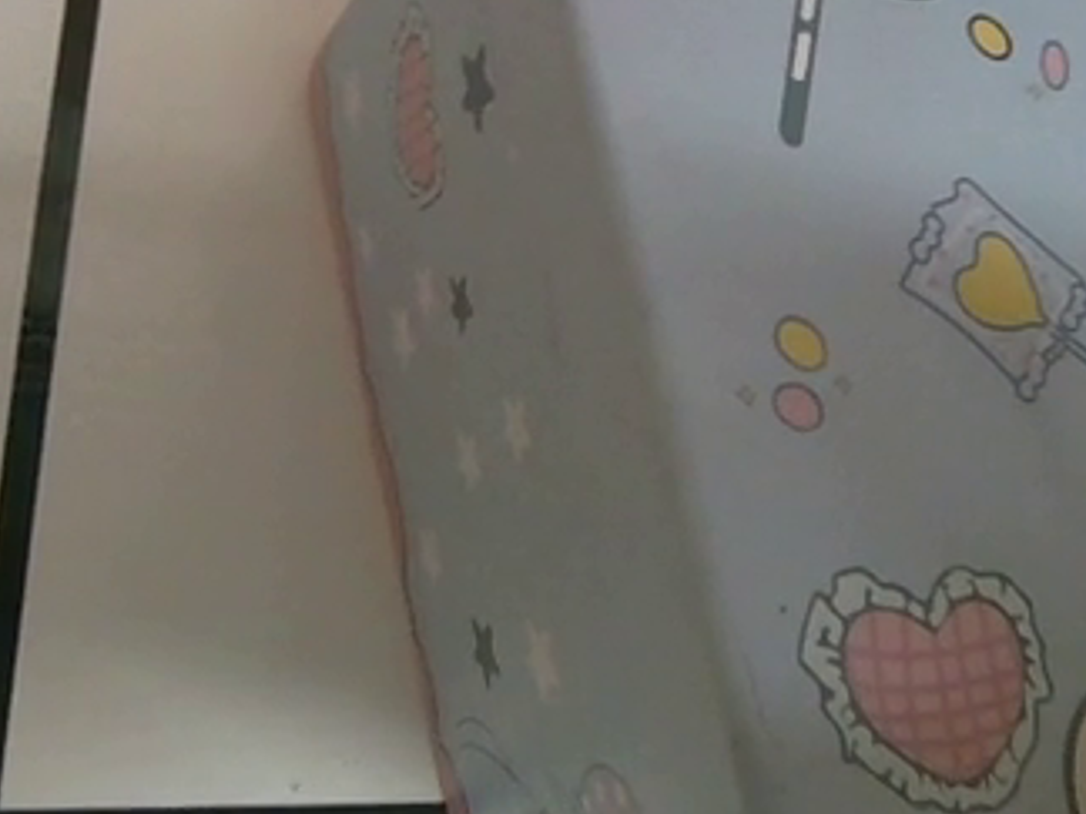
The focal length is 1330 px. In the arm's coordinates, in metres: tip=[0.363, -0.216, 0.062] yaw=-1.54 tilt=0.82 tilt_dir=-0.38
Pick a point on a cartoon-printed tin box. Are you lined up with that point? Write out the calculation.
Cartoon-printed tin box: at (967, 122)
Going straight down, the gripper lands at: (340, 688)
Offset right in the image ≈ 0.028 m
Offset up in the image ≈ 0.044 m
Image right, in the arm's axes = (cos(yaw), sin(yaw)) = (cos(-1.54), sin(-1.54)) = (0.031, -1.000)
Image up, in the arm's axes = (-sin(yaw), cos(yaw)) = (1.000, 0.031)
Move = offset right × image right + offset up × image up = 0.028 × (0.031, -1.000) + 0.044 × (1.000, 0.031) = (0.045, -0.027) m
Target = tip + move = (0.363, -0.216) + (0.045, -0.027) = (0.408, -0.243) m
Distance to move = √(0.045² + (-0.027)²) = 0.052 m
Lined up (within 0.02 m)? 0.052 ≥ 0.02, so no
